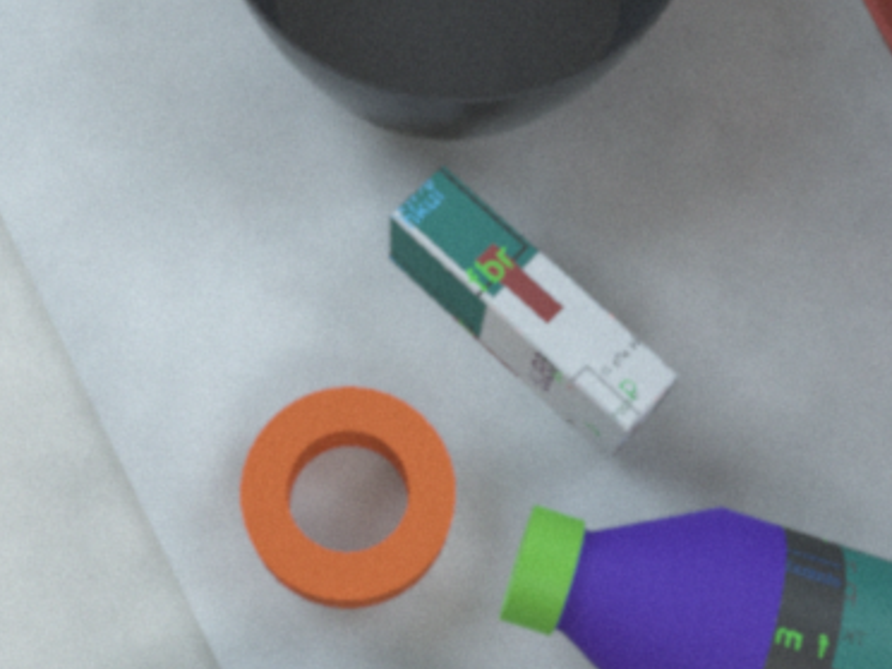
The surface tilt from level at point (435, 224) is 0°.
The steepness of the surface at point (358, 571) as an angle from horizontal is 0°.
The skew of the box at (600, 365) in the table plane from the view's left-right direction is 44°.
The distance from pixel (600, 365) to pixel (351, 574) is 3.3 in.
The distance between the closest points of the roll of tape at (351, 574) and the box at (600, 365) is 1.2 in.
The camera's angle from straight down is 18°.
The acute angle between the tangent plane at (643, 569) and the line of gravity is 59°.
